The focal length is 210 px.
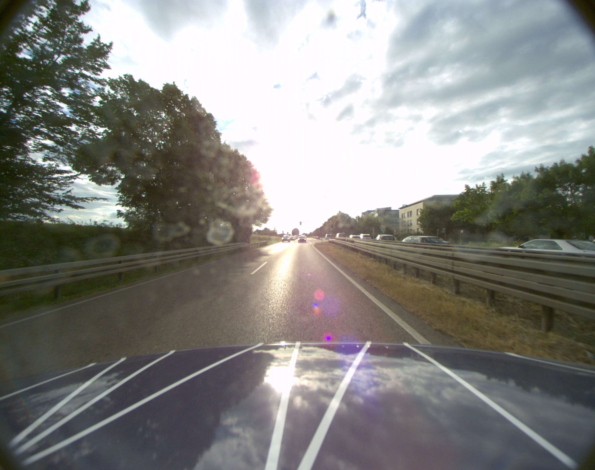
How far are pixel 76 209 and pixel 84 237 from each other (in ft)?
5.25

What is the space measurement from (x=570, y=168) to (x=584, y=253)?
2185cm

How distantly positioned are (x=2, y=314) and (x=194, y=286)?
440cm

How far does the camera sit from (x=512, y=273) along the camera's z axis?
3.50 meters

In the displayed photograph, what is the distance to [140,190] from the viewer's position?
14.5 m

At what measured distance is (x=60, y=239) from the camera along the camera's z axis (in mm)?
10061

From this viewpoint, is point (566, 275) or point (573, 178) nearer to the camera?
point (566, 275)

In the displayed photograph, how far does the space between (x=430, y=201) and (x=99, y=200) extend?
297 ft

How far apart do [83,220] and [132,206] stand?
254cm

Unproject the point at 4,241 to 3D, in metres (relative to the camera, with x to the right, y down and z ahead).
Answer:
(-11.07, 0.15, 7.86)

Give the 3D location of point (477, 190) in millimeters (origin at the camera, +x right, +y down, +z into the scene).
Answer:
(28486, -7508, 33272)

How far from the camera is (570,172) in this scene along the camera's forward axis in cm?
2002

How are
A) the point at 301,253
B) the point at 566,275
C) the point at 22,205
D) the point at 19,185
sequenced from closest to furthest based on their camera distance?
1. the point at 566,275
2. the point at 19,185
3. the point at 22,205
4. the point at 301,253

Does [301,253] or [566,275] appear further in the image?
[301,253]

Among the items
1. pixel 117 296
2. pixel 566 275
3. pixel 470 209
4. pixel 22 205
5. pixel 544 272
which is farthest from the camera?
pixel 470 209

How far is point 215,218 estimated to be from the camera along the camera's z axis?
24313mm

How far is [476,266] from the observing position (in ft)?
14.0

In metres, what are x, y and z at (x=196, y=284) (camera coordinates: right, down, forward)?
(-3.69, 1.70, 7.57)

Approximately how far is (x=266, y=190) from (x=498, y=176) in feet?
121

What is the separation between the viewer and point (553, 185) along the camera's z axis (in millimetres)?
21524

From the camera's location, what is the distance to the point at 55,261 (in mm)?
8786

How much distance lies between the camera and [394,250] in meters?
8.60
